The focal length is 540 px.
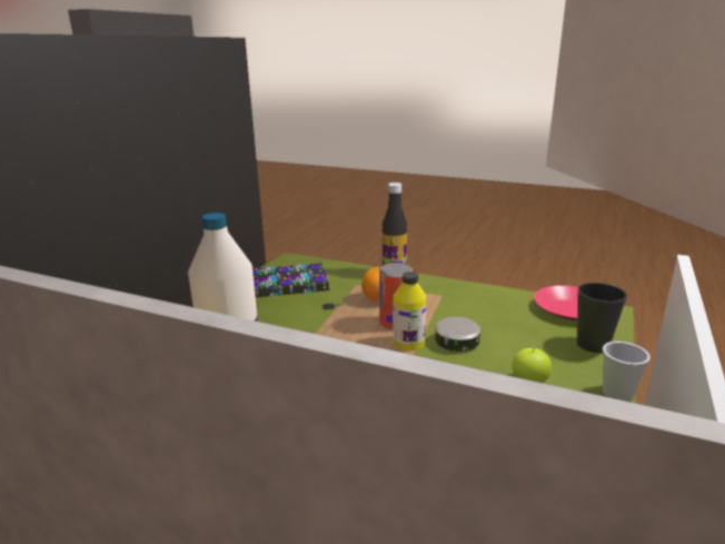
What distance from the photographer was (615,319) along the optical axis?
95.5cm

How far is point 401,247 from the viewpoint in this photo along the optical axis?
1.277 metres

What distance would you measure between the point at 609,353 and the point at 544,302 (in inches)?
11.68

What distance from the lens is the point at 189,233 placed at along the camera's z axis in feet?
4.094

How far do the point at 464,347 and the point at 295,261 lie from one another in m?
0.597

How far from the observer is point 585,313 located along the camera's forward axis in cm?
96.6

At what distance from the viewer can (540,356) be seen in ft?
2.870

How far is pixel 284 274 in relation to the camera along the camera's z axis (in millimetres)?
1303

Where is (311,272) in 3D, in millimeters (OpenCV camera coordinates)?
(-122, 0, 1313)

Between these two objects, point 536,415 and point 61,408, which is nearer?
point 536,415

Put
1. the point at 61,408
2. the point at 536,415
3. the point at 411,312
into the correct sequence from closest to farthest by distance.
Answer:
the point at 536,415 → the point at 61,408 → the point at 411,312

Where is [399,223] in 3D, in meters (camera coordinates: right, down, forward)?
(0.087, -0.114, 1.253)

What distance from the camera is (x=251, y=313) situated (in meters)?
0.791

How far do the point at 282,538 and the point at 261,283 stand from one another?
81.9 centimetres

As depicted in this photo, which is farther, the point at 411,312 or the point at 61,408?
the point at 411,312

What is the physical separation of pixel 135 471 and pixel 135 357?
143 millimetres

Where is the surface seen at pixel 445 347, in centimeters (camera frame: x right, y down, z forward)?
(15.5, 14.1, 100.0)

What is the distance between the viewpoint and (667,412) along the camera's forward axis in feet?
1.026

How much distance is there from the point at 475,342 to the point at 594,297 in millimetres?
247

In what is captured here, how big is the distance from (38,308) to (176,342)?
0.164 meters

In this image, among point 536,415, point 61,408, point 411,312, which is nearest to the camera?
point 536,415

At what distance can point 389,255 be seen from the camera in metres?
1.282
